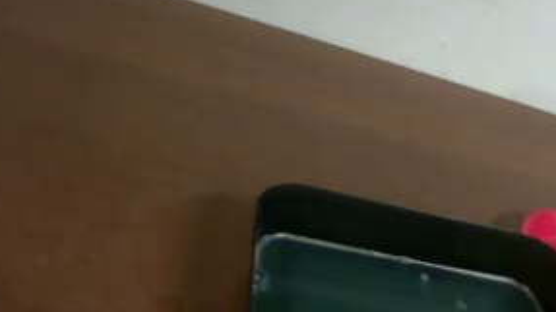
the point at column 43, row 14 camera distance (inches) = 20.4
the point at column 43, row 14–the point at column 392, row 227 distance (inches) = 12.9
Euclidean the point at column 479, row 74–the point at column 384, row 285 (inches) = 13.6
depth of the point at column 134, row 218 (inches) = 14.1
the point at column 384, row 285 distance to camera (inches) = 13.9
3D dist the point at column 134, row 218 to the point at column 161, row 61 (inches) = 7.2
